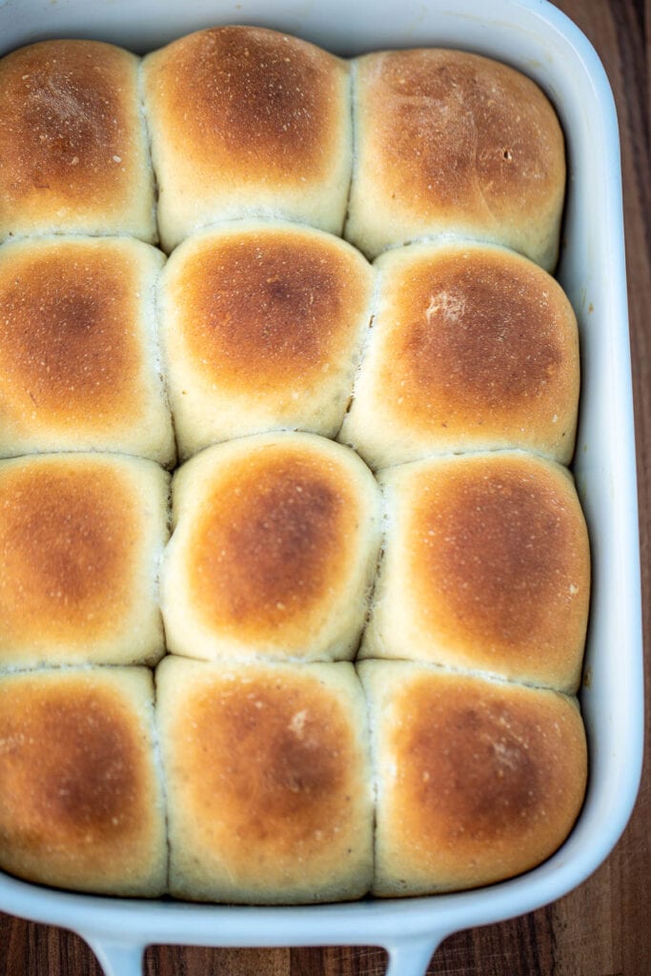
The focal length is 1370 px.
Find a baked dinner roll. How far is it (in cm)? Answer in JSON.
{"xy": [484, 569], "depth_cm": 44.0}
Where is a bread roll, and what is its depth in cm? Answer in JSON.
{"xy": [266, 782], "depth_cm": 41.9}
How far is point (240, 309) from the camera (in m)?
0.455
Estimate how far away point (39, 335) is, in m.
0.454
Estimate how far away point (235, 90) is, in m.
0.476
